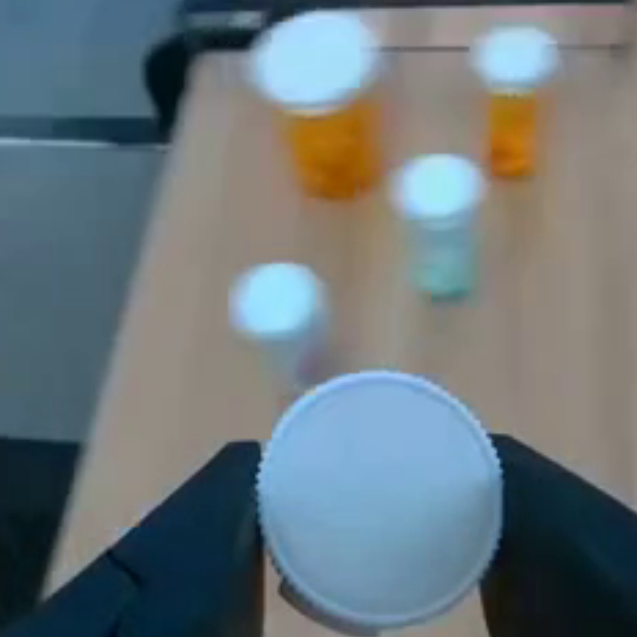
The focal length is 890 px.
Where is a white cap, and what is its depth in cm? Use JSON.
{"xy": [377, 459], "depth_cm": 9.0}
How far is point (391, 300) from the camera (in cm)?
35.5
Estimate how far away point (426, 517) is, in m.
0.089
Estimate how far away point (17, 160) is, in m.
1.822
